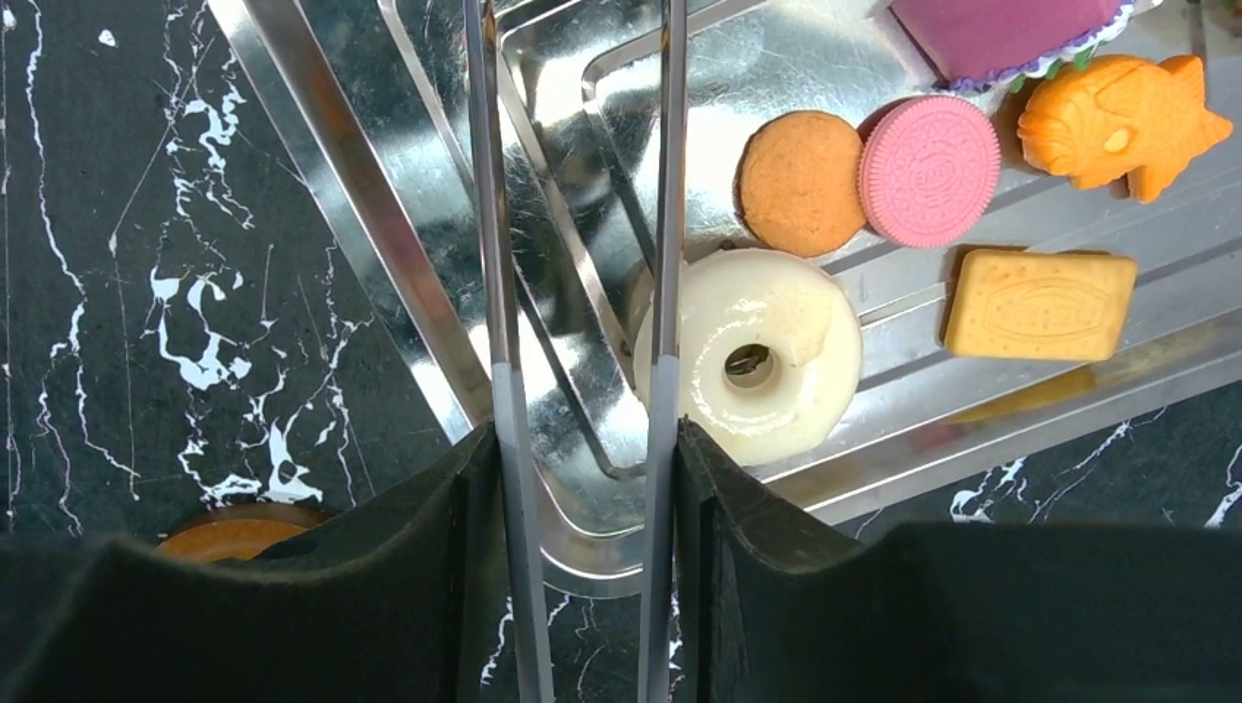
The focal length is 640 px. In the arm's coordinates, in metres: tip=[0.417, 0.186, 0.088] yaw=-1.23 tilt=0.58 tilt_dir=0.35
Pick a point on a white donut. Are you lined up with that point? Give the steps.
White donut: pixel (760, 299)
Where the gripper would land: (597, 349)
Gap right in the image ≈ 0.047 m
Gap up in the image ≈ 0.024 m
Image right, in the arm's axes = (cos(yaw), sin(yaw)) = (cos(-1.23), sin(-1.23)) = (0.334, -0.942)
Image up, in the arm's axes = (-sin(yaw), cos(yaw)) = (0.942, 0.334)
Move = gap right × image right + gap up × image up = 0.047 × (0.334, -0.942) + 0.024 × (0.942, 0.334) = (0.038, -0.036) m
New position = tip + move = (0.417, 0.186) + (0.038, -0.036) = (0.455, 0.150) m
Distance to move = √(0.038² + (-0.036)²) = 0.052 m
Lined up (within 0.02 m)? 0.052 ≥ 0.02, so no
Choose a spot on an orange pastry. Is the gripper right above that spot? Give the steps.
Orange pastry: pixel (1115, 123)
Where the gripper would land: (597, 349)
Gap right in the image ≈ 0.148 m
Gap up in the image ≈ 0.071 m
Image right, in the arm's axes = (cos(yaw), sin(yaw)) = (cos(-1.23), sin(-1.23)) = (0.334, -0.942)
Image up, in the arm's axes = (-sin(yaw), cos(yaw)) = (0.942, 0.334)
Move = gap right × image right + gap up × image up = 0.148 × (0.334, -0.942) + 0.071 × (0.942, 0.334) = (0.116, -0.116) m
New position = tip + move = (0.417, 0.186) + (0.116, -0.116) = (0.533, 0.070) m
Distance to move = √(0.116² + (-0.116)²) = 0.164 m
Lined up (within 0.02 m)? 0.164 ≥ 0.02, so no
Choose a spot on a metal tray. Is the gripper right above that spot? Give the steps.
Metal tray: pixel (355, 62)
Where the gripper would land: (597, 349)
Gap right in the image ≈ -0.070 m
Gap up in the image ≈ 0.090 m
Image right, in the arm's axes = (cos(yaw), sin(yaw)) = (cos(-1.23), sin(-1.23)) = (0.334, -0.942)
Image up, in the arm's axes = (-sin(yaw), cos(yaw)) = (0.942, 0.334)
Move = gap right × image right + gap up × image up = -0.070 × (0.334, -0.942) + 0.090 × (0.942, 0.334) = (0.061, 0.096) m
New position = tip + move = (0.417, 0.186) + (0.061, 0.096) = (0.478, 0.282) m
Distance to move = √(0.061² + 0.096²) = 0.114 m
Lined up (within 0.02 m)? 0.114 ≥ 0.02, so no
